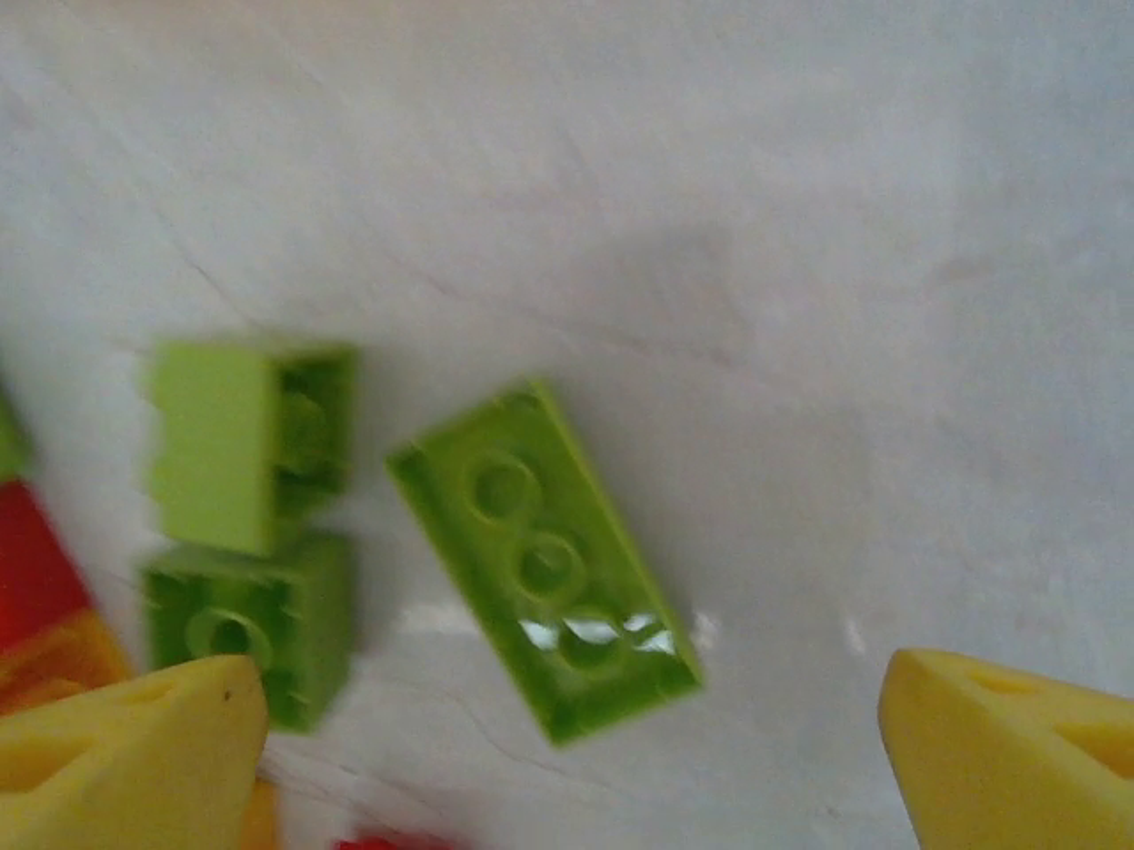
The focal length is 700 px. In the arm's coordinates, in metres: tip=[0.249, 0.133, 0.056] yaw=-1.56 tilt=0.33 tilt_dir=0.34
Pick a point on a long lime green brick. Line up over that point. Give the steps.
Long lime green brick: at (546, 558)
Where the gripper would land: (589, 592)
Offset right in the image ~ -0.008 m
Offset up in the image ~ 0.006 m
Image right, in the arm's axes = (cos(yaw), sin(yaw)) = (cos(-1.56), sin(-1.56)) = (0.011, -1.000)
Image up, in the arm's axes = (-sin(yaw), cos(yaw)) = (1.000, 0.011)
Move = offset right * image right + offset up * image up = -0.008 * (0.011, -1.000) + 0.006 * (1.000, 0.011) = (0.006, 0.008) m
Target = tip + move = (0.249, 0.133) + (0.006, 0.008) = (0.255, 0.141) m
Distance to move = sqrt(0.006**2 + 0.008**2) = 0.010 m
Lined up before moving (within 0.02 m)? 0.010 < 0.02, so yes
